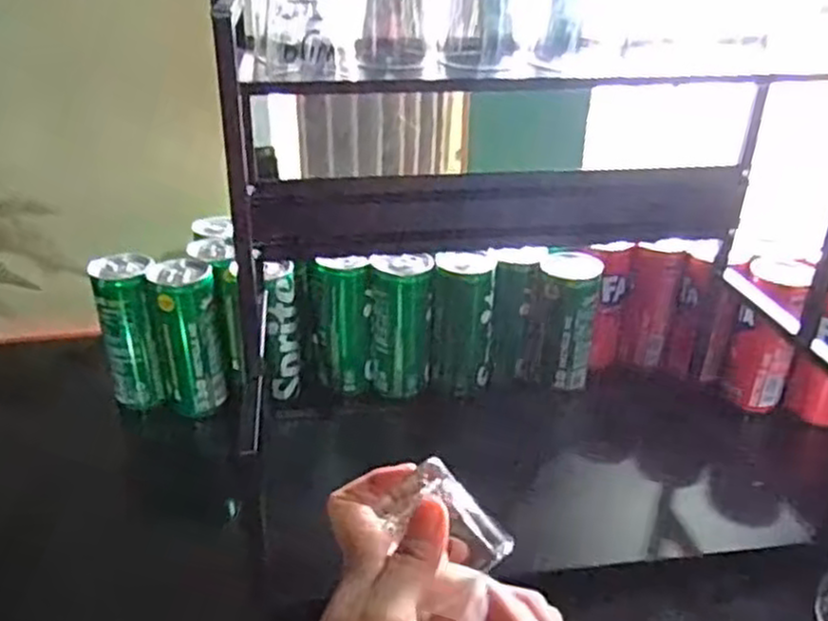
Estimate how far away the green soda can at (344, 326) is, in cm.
69.4
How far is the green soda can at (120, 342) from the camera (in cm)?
66.2
